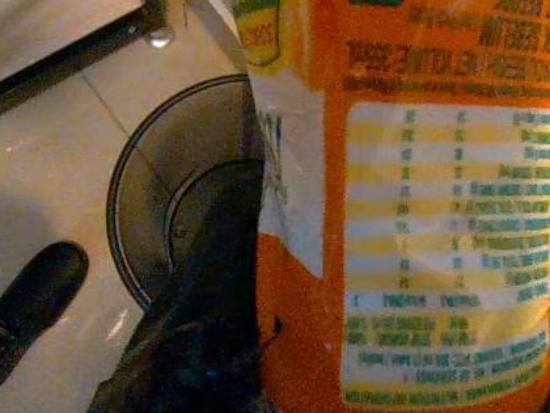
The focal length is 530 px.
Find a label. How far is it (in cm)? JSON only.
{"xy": [452, 182], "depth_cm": 5.7}
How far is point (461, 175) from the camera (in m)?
0.057
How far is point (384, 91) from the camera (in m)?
0.057
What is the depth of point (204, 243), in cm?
7.0
